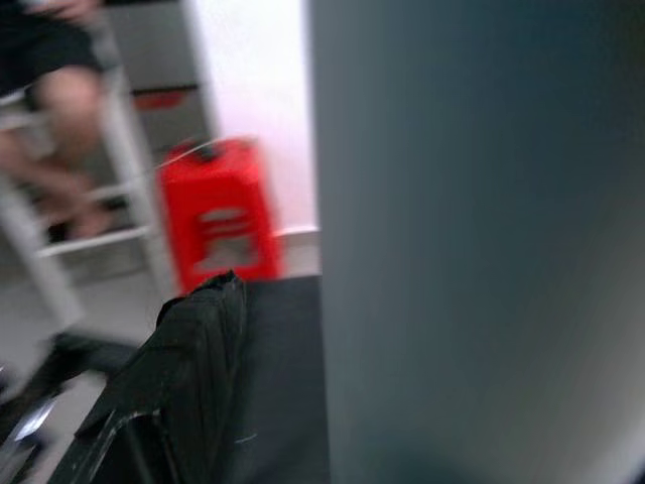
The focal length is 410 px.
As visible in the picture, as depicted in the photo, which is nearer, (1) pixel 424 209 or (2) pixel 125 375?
(1) pixel 424 209

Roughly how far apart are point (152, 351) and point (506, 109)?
65 mm

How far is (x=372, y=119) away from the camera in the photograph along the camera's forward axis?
1.57 inches

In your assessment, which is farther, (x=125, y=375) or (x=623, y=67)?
(x=125, y=375)

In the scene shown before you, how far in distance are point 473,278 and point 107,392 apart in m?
0.06

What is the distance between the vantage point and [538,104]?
0.03 m

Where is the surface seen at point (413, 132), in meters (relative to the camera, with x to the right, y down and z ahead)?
(0.009, -0.010, 0.040)

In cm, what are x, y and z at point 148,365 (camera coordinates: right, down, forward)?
(-2.9, 2.1, 6.6)

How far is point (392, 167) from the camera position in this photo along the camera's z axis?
0.143 feet

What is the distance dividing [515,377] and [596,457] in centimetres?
2.8

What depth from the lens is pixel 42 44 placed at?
0.91m

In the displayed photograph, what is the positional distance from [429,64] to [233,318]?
0.07 meters

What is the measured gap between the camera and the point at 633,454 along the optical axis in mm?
62

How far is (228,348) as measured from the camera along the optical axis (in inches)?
3.31

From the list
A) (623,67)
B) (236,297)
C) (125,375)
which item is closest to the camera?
(623,67)

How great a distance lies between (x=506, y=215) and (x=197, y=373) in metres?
0.06

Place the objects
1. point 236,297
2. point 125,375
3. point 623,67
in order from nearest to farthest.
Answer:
point 623,67 → point 125,375 → point 236,297

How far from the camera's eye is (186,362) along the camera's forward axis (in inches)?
2.63

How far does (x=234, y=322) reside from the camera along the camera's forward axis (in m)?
0.09

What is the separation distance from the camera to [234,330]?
0.289ft

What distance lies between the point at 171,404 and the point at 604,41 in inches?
2.65

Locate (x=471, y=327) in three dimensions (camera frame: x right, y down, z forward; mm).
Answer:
(17, 10, 45)
